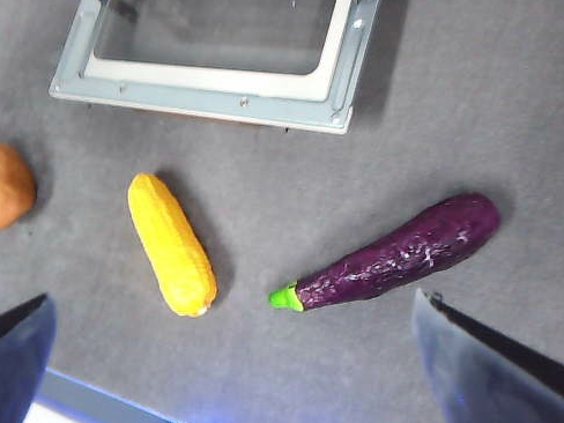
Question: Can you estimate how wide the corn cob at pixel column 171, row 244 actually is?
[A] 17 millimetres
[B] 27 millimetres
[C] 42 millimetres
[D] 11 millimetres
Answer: [C]

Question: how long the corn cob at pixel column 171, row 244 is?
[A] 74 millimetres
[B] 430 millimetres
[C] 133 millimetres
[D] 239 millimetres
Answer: [C]

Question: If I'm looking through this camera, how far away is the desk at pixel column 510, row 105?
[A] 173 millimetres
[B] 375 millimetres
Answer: [B]

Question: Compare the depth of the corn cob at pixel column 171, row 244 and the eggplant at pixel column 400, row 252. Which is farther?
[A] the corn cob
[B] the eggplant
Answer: [A]

